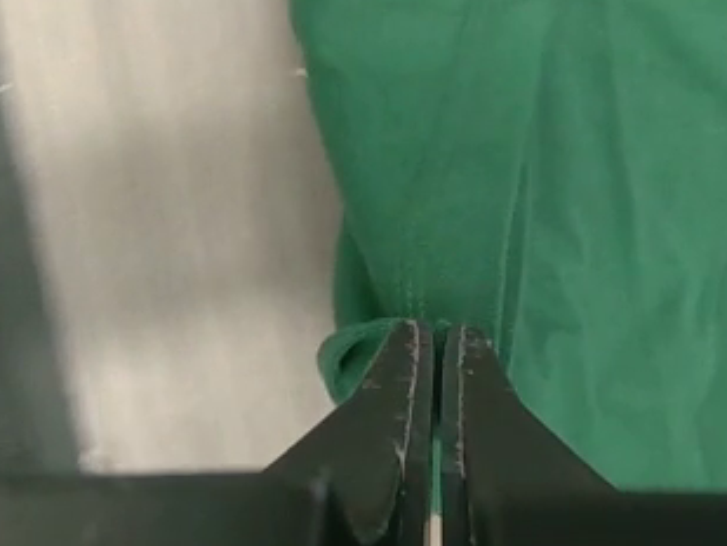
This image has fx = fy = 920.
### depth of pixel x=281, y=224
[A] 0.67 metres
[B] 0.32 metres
[B]

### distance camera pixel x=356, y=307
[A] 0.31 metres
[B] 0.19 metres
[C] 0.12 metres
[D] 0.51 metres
[A]

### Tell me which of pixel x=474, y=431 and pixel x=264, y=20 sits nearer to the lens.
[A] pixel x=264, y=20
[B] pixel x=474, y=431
[B]

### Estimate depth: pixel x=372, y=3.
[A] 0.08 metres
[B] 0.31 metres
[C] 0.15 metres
[B]

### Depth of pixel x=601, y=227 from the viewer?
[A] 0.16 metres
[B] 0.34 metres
[B]

